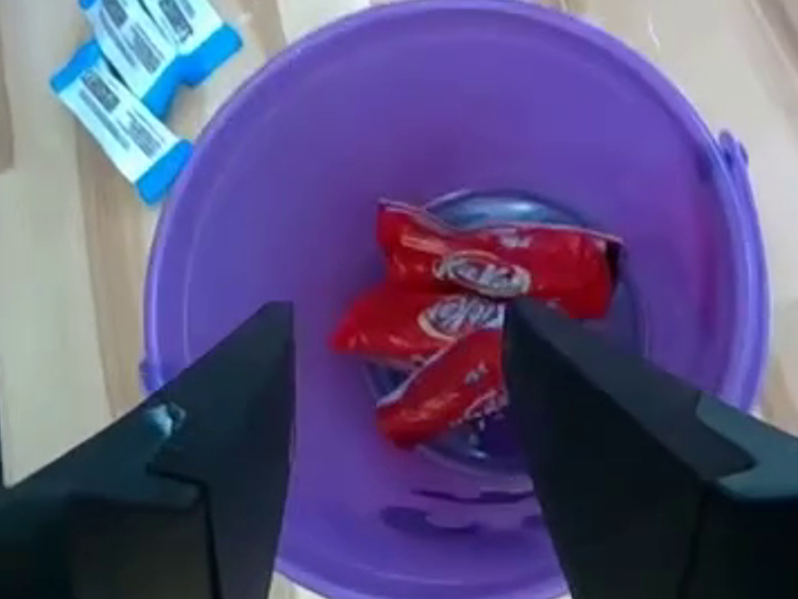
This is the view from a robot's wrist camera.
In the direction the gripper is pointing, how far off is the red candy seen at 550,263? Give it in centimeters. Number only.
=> 12.9
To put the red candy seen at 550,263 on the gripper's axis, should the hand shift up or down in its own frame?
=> down
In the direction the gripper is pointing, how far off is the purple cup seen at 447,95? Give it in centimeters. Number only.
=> 11.6
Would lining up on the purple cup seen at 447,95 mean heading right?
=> Yes.
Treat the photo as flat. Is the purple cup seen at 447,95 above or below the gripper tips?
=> Above.
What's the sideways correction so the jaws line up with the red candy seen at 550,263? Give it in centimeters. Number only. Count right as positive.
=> 5.6
